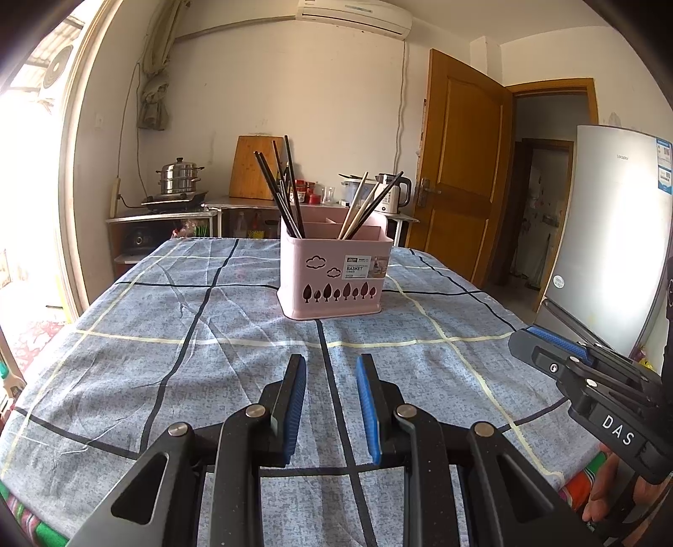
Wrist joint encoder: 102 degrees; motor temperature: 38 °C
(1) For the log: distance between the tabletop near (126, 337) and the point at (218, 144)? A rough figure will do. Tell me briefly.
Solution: 166 cm or so.
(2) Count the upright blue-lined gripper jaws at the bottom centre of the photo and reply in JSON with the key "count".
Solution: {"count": 2}
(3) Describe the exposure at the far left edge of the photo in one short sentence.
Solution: The far left is overexposed and washed out by bright light.
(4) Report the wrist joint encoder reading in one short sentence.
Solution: The wrist joint encoder reads 102 degrees.
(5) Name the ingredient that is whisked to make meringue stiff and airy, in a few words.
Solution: Egg whites
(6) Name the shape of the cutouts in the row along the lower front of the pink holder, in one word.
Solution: Leaf
